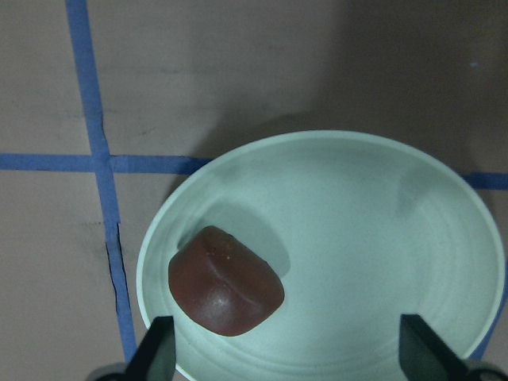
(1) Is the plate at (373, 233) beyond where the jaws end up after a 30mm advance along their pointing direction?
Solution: yes
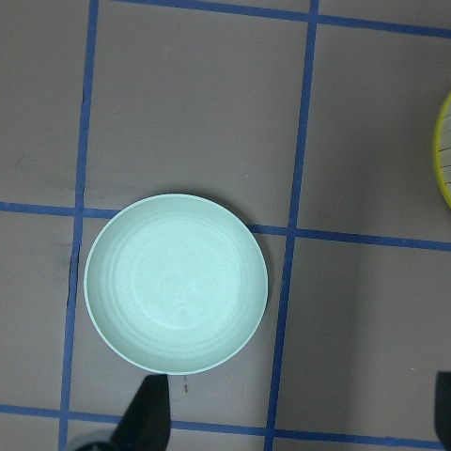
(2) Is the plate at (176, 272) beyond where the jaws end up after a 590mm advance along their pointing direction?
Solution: no
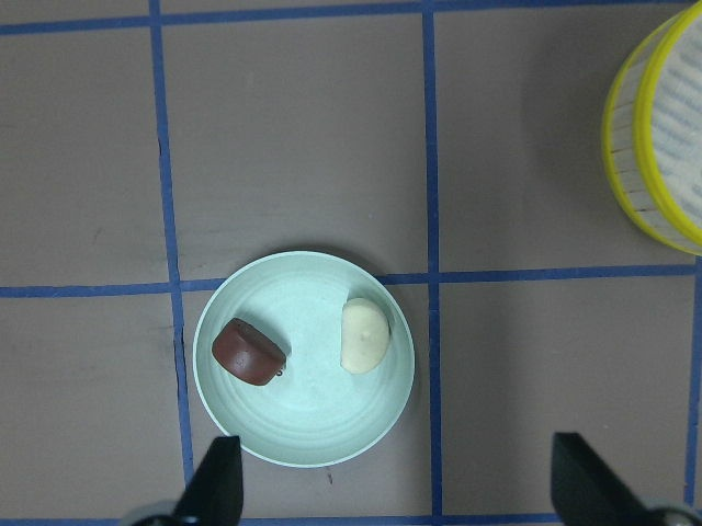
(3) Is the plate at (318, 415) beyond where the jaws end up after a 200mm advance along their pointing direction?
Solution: yes
